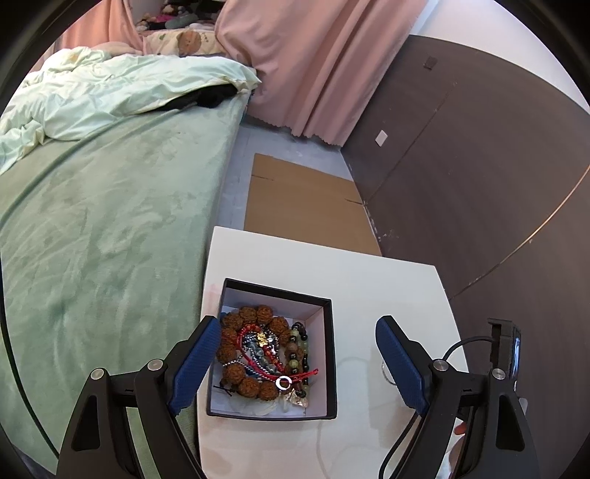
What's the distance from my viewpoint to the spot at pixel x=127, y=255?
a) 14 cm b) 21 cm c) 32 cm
b
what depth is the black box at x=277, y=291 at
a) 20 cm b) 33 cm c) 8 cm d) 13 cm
a
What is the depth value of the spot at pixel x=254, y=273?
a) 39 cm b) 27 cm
b
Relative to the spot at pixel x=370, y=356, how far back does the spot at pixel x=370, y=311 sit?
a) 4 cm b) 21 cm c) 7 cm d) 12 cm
a
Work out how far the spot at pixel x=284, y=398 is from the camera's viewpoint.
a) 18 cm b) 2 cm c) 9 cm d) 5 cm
a
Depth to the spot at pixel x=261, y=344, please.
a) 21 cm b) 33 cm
a
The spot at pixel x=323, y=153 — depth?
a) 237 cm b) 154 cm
b
